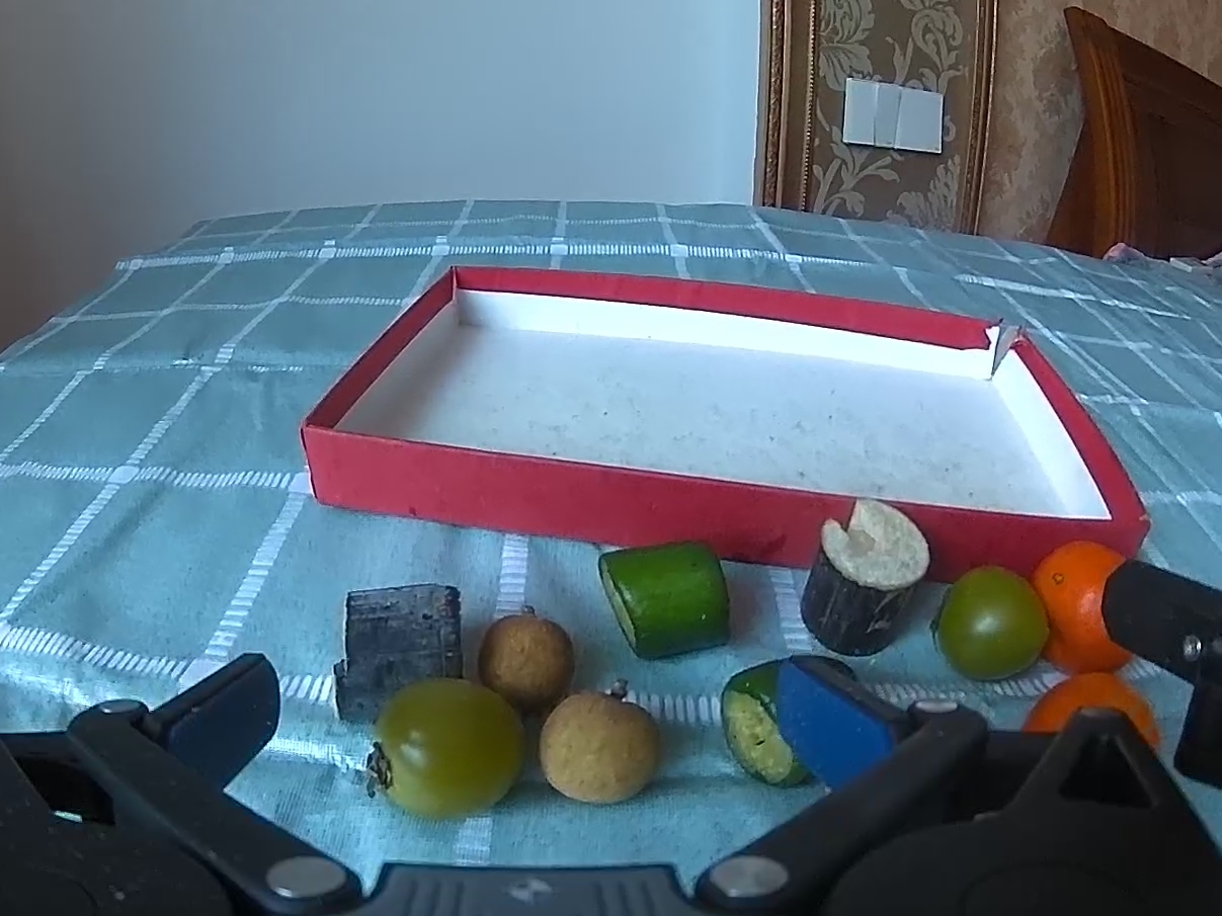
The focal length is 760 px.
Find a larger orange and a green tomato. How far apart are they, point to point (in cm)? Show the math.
Larger orange: pixel (1070, 578), depth ≈ 18.5 cm
Green tomato: pixel (446, 756), depth ≈ 15.6 cm
Offset in the image plane ≈ 18.5 cm
Depth offset = 18.5 - 15.6 = 2.9 cm
Straight-line distance = √(offset in the image plane² + depth offset²) = √(18.5² + 2.9²) = 18.7 cm
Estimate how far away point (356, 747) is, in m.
0.188
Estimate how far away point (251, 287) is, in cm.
50.5
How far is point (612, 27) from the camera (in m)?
0.809
